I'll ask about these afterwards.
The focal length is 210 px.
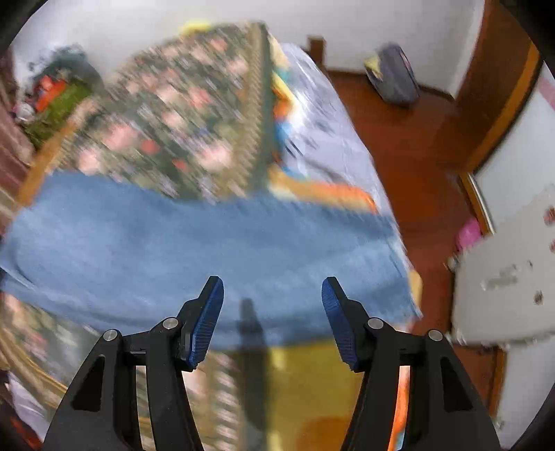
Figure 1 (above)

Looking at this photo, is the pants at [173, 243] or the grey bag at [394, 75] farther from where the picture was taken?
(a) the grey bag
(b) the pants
a
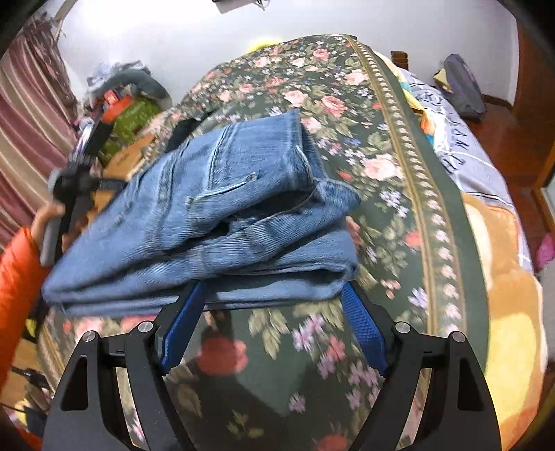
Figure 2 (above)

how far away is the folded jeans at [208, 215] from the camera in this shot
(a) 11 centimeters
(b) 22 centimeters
a
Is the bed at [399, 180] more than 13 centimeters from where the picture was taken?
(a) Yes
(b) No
a
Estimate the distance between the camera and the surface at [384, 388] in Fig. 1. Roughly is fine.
4 centimeters
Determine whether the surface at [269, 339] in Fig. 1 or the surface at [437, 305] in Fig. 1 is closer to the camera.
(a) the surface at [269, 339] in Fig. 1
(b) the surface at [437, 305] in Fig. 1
a
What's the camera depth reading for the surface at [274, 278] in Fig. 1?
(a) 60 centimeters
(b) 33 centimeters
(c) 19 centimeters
c
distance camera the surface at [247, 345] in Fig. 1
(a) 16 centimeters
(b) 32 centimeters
a
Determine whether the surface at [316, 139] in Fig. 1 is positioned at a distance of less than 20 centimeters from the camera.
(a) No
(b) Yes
a
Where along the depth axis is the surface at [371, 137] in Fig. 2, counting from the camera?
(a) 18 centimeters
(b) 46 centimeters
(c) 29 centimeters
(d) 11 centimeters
c
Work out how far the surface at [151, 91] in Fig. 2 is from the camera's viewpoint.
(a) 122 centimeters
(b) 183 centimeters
a
